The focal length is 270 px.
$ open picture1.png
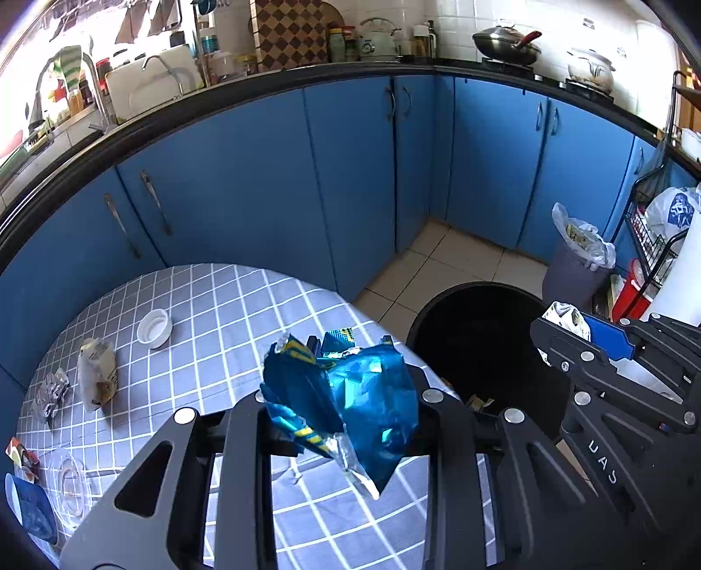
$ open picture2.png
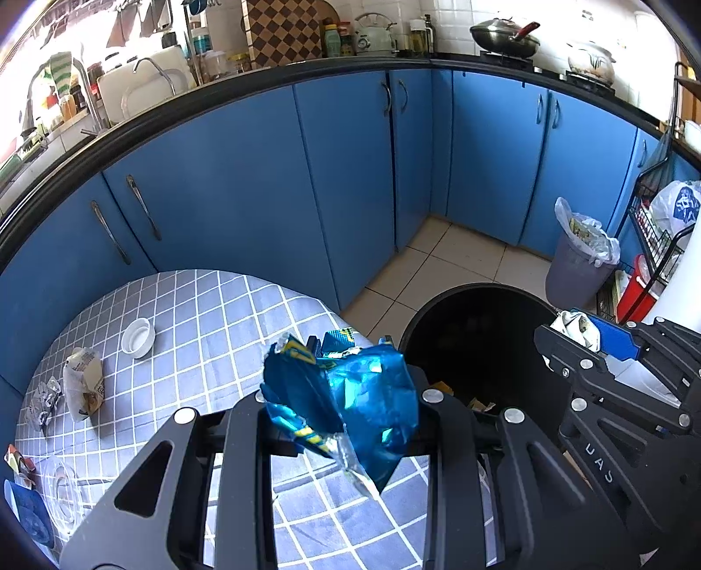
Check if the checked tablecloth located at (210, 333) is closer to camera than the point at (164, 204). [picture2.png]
yes
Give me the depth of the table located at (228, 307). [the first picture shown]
roughly 22.6 centimeters
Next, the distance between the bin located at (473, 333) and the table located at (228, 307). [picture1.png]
roughly 33.0 centimeters
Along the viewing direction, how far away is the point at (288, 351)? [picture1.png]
roughly 7.0 centimeters
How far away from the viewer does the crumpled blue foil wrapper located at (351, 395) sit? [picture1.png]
roughly 6.4 centimeters
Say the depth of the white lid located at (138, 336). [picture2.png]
roughly 19.2 centimeters
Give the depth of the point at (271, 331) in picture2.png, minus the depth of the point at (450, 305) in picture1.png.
-11.8 centimeters
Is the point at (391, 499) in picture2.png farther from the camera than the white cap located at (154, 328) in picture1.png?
no
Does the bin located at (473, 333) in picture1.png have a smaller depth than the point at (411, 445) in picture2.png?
no
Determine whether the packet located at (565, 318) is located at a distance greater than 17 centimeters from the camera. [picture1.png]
no
